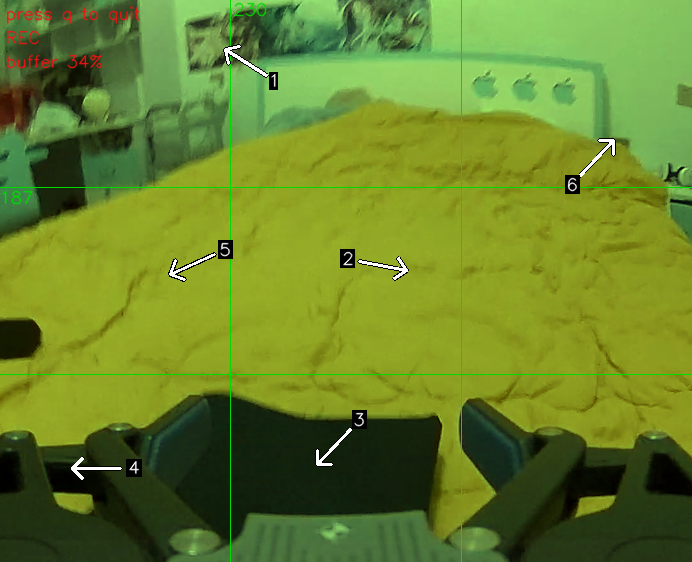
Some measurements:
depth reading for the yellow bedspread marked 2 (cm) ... 79.8
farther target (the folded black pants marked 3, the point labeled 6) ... point labeled 6
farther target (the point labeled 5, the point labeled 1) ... point labeled 1
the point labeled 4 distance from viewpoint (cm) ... 8.1
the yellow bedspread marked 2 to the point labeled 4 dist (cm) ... 73.5
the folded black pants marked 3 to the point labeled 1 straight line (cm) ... 232.4
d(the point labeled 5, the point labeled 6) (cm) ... 188.9
